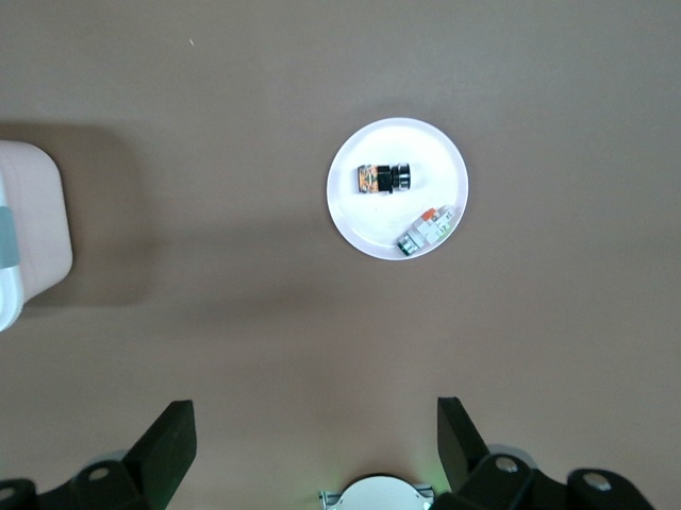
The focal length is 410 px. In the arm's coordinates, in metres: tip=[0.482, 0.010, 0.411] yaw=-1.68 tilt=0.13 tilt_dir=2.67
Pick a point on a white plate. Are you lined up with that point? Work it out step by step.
White plate: pixel (372, 220)
Going straight down, the gripper lands at: (346, 229)
Gap right in the image ≈ 0.036 m
Gap up in the image ≈ 0.010 m
Image right, in the arm's axes = (cos(yaw), sin(yaw)) = (cos(-1.68), sin(-1.68)) = (-0.109, -0.994)
Image up, in the arm's axes = (-sin(yaw), cos(yaw)) = (0.994, -0.109)
Move = gap right × image right + gap up × image up = 0.036 × (-0.109, -0.994) + 0.010 × (0.994, -0.109) = (0.006, -0.037) m
New position = tip + move = (0.482, 0.010) + (0.006, -0.037) = (0.488, -0.027) m
Length of the move = √(0.006² + (-0.037)²) = 0.037 m
Lined up (within 0.02 m)? 0.037 ≥ 0.02, so no
